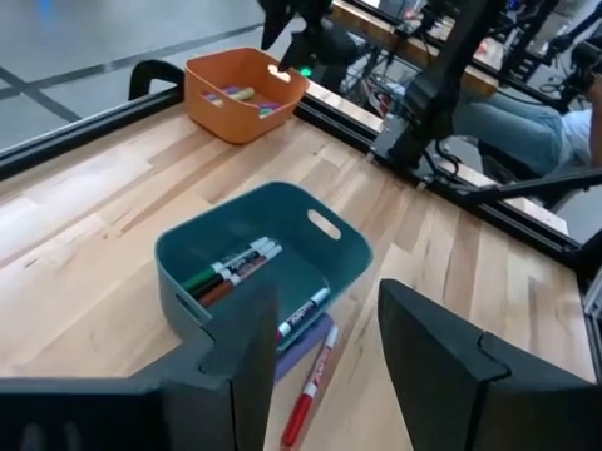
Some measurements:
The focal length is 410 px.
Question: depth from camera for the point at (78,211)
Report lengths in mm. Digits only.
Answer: 441

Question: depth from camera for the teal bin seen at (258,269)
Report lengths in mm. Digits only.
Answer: 459

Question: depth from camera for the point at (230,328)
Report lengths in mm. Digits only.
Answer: 74

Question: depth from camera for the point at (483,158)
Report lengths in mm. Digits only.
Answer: 1985

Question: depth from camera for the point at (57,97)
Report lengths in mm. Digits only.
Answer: 2032

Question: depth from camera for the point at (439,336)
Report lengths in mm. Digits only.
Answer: 73

